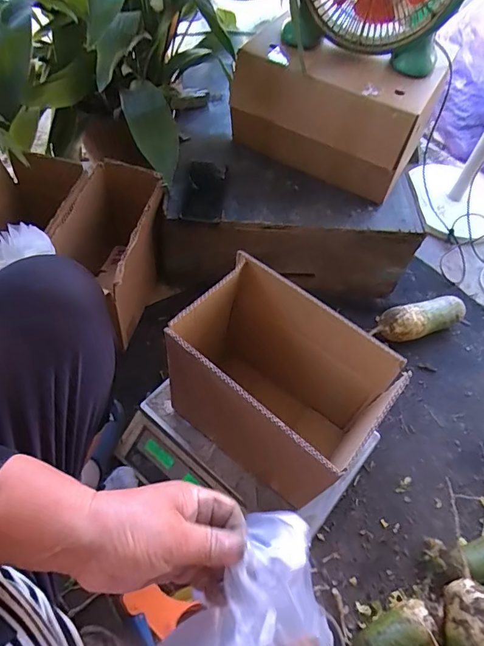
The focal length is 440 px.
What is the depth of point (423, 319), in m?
0.945
